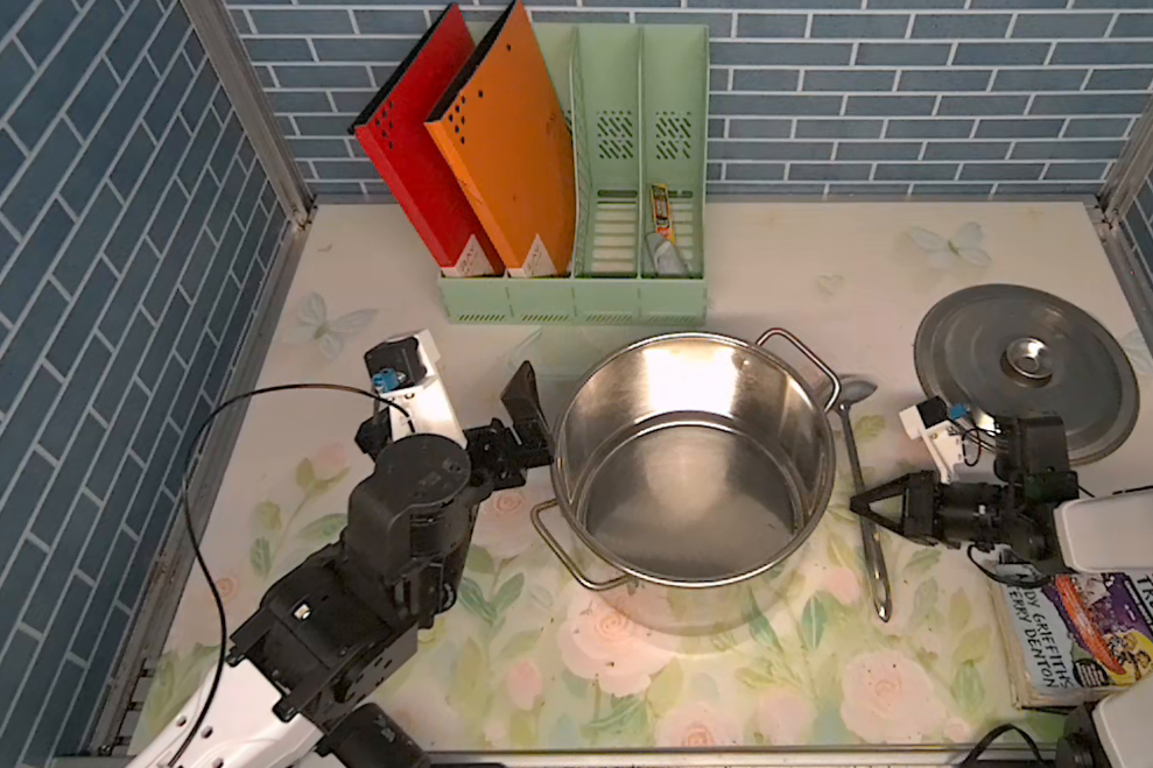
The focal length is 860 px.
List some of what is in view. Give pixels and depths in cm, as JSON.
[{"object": "small item in organizer", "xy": [668, 255], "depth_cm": 114.7}, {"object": "orange folder", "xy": [504, 131], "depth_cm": 90.9}, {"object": "red folder", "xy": [394, 124], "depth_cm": 90.6}, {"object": "green file organizer", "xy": [640, 103], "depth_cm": 112.5}]
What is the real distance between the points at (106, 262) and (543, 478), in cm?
48.7
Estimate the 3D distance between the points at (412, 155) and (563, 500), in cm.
39.5
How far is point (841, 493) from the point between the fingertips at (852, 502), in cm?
3.0
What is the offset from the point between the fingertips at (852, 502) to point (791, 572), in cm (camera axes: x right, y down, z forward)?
-7.4, 5.4, -5.9
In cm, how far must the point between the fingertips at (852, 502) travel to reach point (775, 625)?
15.1
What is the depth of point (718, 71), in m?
1.089
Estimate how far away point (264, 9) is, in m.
1.027
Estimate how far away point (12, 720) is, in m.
0.723
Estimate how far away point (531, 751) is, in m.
0.784
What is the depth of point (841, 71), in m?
1.100
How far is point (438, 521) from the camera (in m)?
0.517
